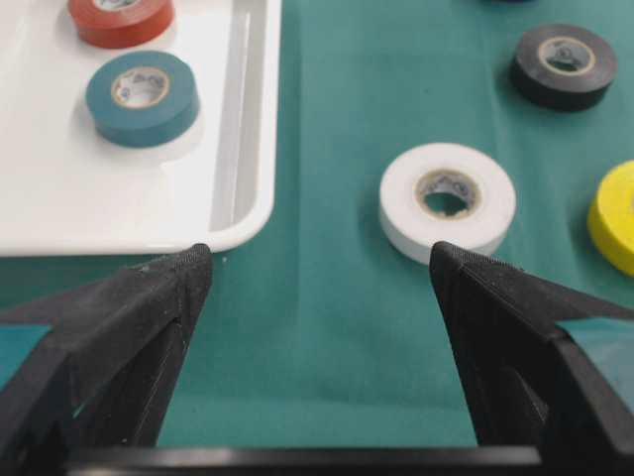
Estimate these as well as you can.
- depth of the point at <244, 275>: 13.9 in.
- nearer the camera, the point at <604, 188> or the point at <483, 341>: The point at <483, 341>.
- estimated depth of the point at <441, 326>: 13.1 in.
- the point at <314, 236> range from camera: 14.4 in.
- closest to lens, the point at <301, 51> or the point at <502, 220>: The point at <502, 220>.
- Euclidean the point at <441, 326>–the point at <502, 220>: 2.7 in.
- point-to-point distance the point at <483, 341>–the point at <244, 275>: 9.2 in.
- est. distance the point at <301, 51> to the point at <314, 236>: 6.2 in.
